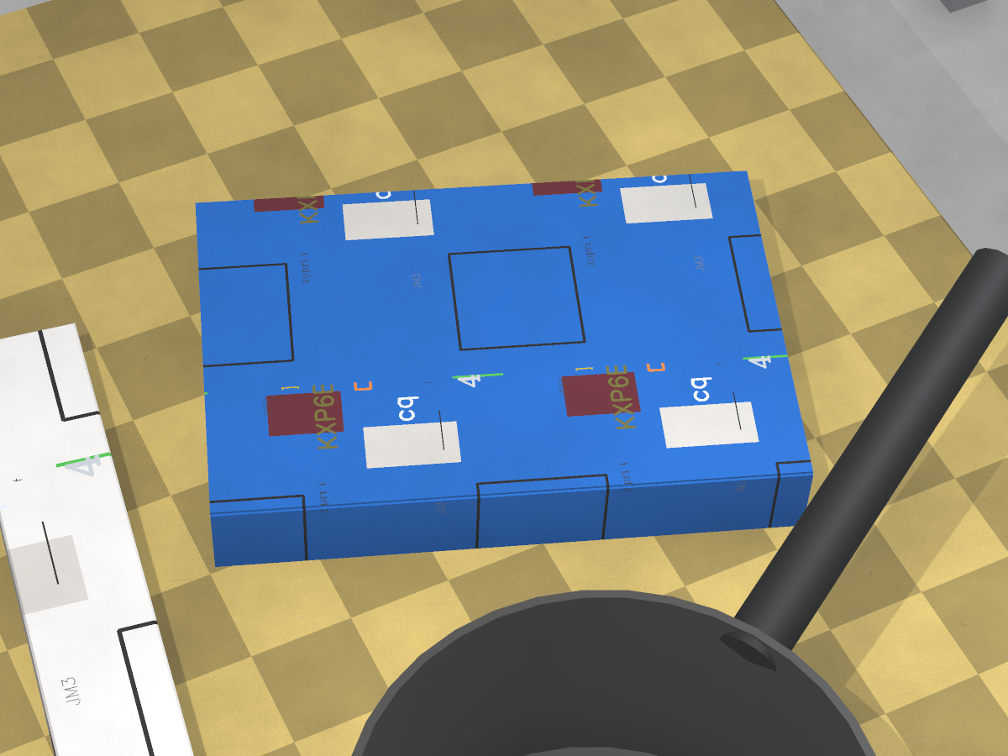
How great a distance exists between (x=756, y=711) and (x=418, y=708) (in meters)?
0.11

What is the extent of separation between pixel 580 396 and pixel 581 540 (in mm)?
54

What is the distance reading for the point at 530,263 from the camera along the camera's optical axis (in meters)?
1.03

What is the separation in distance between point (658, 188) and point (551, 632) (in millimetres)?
247

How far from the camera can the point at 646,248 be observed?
103.6 cm

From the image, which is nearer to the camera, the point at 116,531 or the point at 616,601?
the point at 616,601

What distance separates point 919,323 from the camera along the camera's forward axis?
106.0cm

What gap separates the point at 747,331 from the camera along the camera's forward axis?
3.319 feet

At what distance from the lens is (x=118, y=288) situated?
1.06m

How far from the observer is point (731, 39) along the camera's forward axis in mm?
1156

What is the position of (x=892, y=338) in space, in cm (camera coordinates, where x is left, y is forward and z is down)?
(-15.4, 105.4, -1.6)

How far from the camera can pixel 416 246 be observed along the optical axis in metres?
1.03

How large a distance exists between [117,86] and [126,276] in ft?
0.35

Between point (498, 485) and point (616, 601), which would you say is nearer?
point (616, 601)

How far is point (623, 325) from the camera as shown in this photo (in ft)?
3.32

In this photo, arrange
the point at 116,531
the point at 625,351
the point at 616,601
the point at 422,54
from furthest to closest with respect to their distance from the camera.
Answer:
1. the point at 422,54
2. the point at 625,351
3. the point at 116,531
4. the point at 616,601

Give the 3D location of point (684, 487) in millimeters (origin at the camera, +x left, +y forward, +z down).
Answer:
(-66, 969, 40)
